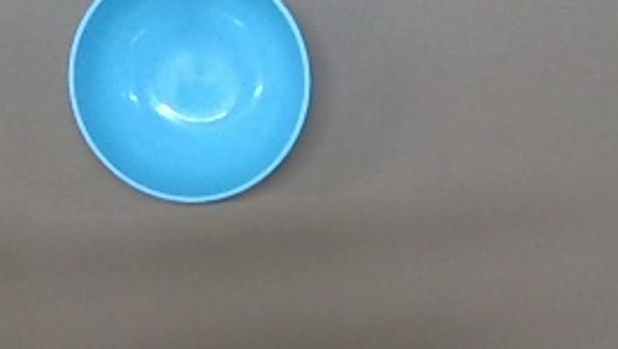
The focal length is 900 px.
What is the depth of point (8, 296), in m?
0.58
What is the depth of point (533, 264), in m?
0.57
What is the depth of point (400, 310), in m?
0.58
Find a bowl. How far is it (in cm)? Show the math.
Position in the image: (187, 54)
Edges: (70, 80), (310, 80)
Size in the image = 310 − 70 = 240 px
Physical size ≈ 13.4 cm
Depth = focal length × physical size ÷ size in the image = 900 × 13.4 ÷ 240 = 50.2 cm
